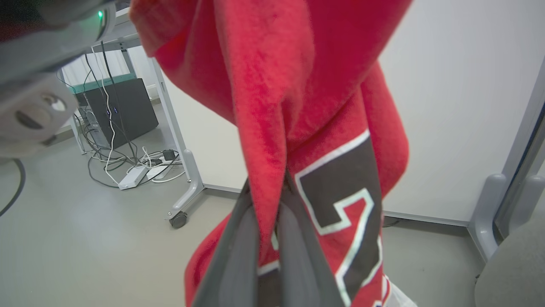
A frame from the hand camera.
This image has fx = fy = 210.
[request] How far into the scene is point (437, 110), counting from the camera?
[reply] 46.3 cm
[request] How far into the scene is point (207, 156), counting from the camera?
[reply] 80.7 cm
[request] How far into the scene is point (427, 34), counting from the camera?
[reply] 40.7 cm
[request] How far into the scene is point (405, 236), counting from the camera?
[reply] 63.8 cm
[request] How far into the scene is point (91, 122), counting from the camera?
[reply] 156.9 cm
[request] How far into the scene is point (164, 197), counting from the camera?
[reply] 99.2 cm
